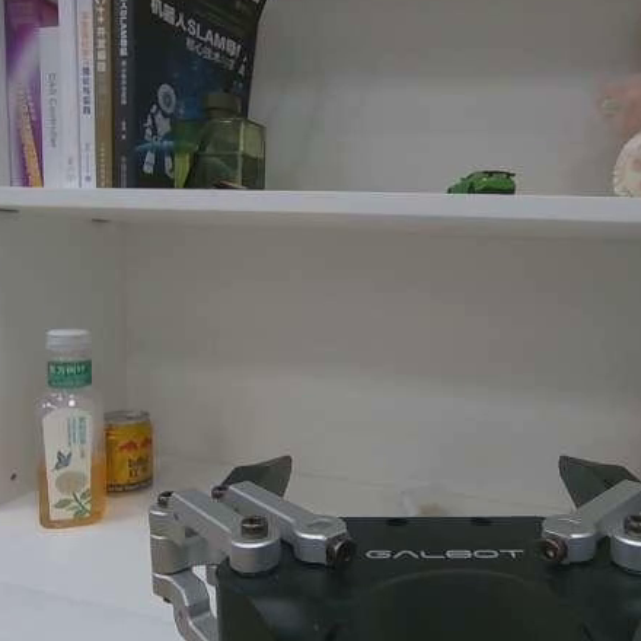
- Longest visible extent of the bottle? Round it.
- 21cm
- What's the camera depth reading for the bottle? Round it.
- 58cm
